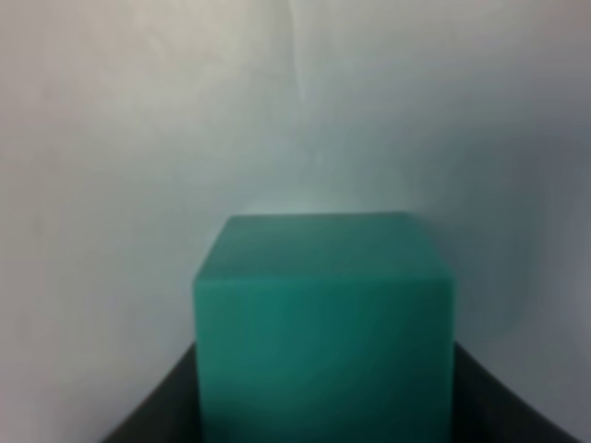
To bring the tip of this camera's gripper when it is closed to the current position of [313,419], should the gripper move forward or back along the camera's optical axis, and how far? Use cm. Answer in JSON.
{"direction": "back", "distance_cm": 2.5}

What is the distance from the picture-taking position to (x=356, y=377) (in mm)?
93

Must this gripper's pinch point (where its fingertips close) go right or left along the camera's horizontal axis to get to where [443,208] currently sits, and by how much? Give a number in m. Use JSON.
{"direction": "right", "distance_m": 0.031}

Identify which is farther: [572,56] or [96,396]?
[572,56]

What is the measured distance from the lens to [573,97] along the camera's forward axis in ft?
0.395

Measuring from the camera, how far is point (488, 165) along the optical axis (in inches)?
4.94

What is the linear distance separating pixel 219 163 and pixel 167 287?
0.106 feet

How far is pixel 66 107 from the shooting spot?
0.121 meters

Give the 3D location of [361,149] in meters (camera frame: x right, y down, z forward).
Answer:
(0.014, -0.016, 0.124)

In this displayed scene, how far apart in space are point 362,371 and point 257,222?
43mm

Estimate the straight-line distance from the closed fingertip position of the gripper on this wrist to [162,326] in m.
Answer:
0.039

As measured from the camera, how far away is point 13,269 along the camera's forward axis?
0.131m

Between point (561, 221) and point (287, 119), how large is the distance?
0.067 metres

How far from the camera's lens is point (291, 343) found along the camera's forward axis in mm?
93

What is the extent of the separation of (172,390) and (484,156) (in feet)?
0.266

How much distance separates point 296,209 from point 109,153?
43mm

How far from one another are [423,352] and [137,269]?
70 mm

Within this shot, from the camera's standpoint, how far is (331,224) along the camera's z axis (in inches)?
4.77

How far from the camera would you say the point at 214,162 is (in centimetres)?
12.5

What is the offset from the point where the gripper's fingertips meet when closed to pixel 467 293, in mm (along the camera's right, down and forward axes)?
(38, -13, 16)

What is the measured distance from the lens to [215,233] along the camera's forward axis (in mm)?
130

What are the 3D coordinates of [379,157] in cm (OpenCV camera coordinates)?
(1.8, -1.4, 12.4)

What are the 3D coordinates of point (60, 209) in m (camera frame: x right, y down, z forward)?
(-0.053, -0.003, 0.127)

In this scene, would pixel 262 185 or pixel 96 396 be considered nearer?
pixel 96 396
